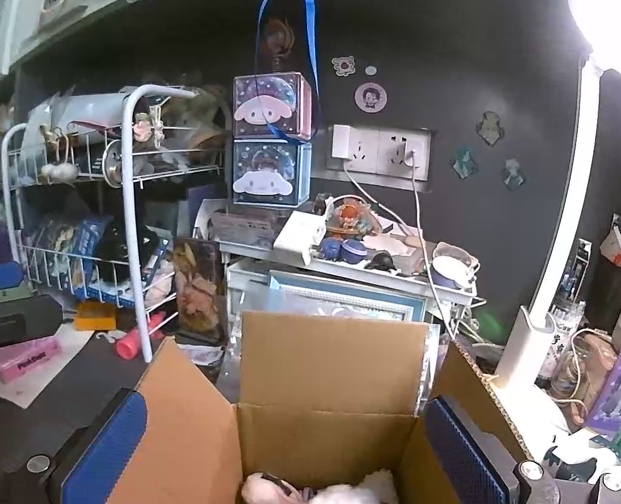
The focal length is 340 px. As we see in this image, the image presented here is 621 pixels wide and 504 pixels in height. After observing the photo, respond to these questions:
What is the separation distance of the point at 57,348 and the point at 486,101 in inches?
29.59

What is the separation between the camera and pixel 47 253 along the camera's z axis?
0.48 meters

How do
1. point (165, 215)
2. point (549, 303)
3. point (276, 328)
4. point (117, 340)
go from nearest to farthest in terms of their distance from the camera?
point (276, 328) < point (549, 303) < point (117, 340) < point (165, 215)

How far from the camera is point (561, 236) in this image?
12.37 inches

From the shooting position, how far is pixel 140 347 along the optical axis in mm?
432

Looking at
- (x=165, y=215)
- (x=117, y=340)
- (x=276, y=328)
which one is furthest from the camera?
(x=165, y=215)

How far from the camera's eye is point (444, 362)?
0.20m

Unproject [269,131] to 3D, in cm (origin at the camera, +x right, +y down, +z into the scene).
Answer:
(-4.9, -15.4, 41.4)

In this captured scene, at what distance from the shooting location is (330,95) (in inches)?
20.27

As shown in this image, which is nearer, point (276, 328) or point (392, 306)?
point (276, 328)

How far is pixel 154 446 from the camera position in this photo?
5.33 inches

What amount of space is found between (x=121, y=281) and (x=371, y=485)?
1.318 feet

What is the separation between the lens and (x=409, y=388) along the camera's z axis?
22.4 cm

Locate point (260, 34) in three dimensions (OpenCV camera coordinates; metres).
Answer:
(-0.065, -0.331, 0.434)

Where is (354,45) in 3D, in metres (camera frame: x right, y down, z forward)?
(0.077, -0.337, 0.477)

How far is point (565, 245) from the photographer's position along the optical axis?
315 mm

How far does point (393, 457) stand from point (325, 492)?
0.07 m

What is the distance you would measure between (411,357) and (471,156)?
0.38m

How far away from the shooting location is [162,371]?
169 millimetres

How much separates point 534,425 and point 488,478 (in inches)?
15.40

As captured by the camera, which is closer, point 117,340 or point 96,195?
point 117,340

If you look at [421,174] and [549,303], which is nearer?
[549,303]

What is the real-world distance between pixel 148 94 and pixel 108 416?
0.40 meters
